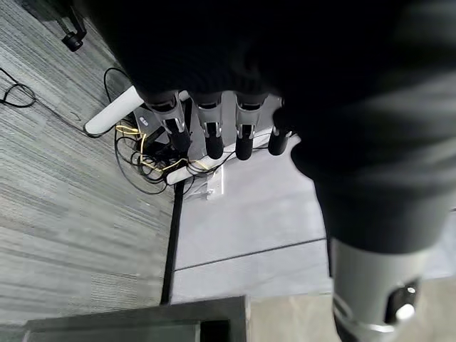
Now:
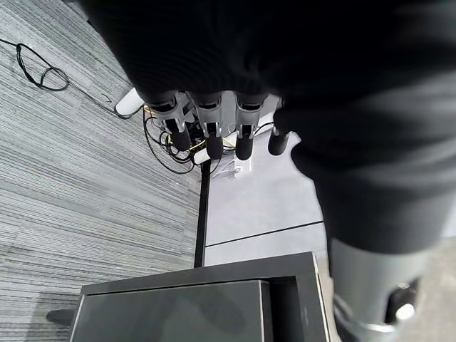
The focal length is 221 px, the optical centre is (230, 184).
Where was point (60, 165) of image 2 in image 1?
[16, 184]
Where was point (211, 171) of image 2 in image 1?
[185, 192]
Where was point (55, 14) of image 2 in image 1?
[27, 31]
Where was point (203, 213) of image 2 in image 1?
[173, 235]
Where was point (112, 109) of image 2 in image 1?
[80, 127]
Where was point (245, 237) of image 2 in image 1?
[216, 261]
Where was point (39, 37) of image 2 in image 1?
[7, 53]
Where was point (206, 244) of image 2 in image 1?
[176, 268]
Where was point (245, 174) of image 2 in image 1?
[217, 197]
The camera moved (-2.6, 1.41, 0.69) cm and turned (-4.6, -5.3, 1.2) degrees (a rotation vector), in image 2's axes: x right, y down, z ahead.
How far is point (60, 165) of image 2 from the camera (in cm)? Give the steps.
Same point in image 1: (16, 184)
Lens distortion: small
Without the rotation = (16, 184) rotated by (4.6, 5.3, -1.2) degrees = (52, 171)
Shift in x = 52 - 60 = -8 px, too small to triangulate
Depth ≈ 54.9 cm
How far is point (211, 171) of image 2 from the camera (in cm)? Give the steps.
Same point in image 1: (185, 192)
Lens distortion: small
Without the rotation = (185, 192) rotated by (4.6, 5.3, -1.2) degrees = (206, 175)
Shift in x = 206 - 211 = -5 px, too small to triangulate
Depth ≈ 93.7 cm
